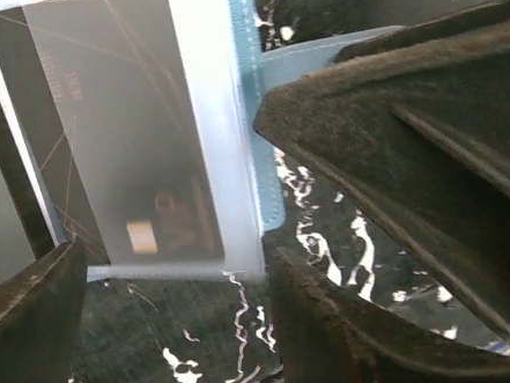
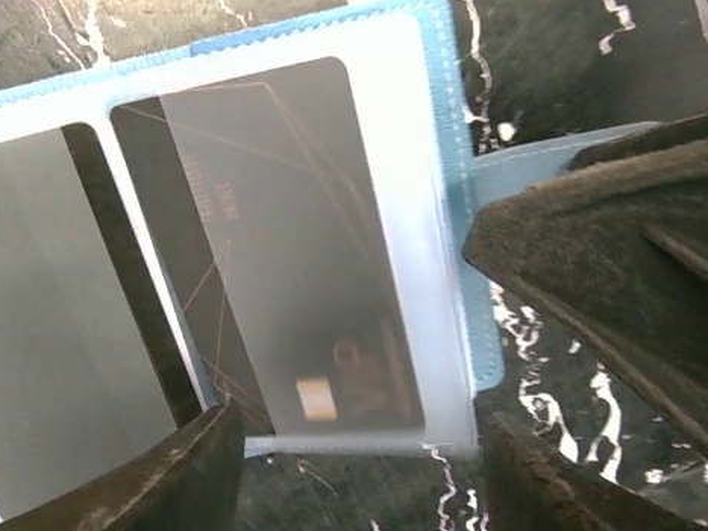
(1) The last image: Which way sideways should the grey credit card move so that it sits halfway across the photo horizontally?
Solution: right
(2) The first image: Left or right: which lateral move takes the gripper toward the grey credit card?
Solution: left
